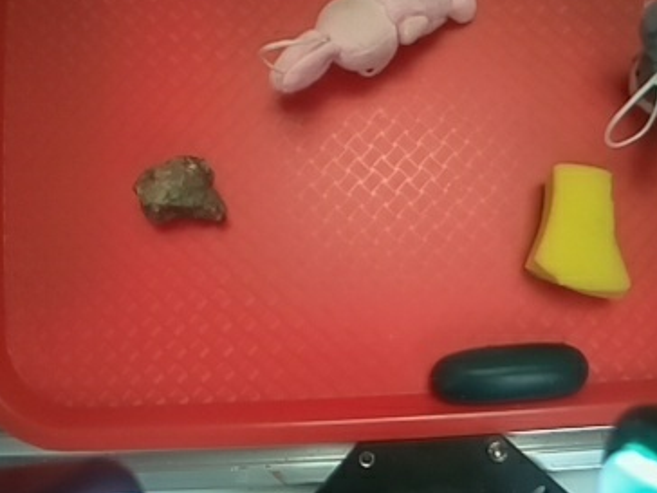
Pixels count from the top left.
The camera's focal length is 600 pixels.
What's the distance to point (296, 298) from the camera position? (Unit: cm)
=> 29.7 cm
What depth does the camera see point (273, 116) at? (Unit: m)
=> 0.311 m
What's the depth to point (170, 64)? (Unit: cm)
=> 31.9 cm
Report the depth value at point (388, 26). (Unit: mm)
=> 281 mm
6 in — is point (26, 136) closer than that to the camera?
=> No
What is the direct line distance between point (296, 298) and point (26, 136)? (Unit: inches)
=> 6.5 in
